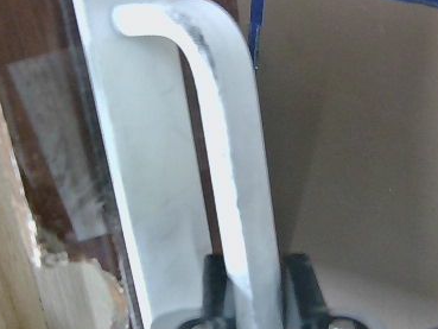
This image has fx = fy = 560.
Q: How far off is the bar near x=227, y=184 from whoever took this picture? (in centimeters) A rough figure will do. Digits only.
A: 13
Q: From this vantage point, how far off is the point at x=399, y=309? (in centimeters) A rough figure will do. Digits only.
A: 32
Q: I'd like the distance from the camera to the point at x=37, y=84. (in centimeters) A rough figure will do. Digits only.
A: 13
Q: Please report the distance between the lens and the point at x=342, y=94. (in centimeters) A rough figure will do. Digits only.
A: 30
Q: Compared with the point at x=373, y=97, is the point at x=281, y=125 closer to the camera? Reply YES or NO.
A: NO
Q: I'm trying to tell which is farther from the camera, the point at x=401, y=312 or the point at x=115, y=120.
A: point at x=401, y=312
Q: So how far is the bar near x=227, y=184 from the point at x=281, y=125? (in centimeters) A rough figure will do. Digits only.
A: 22
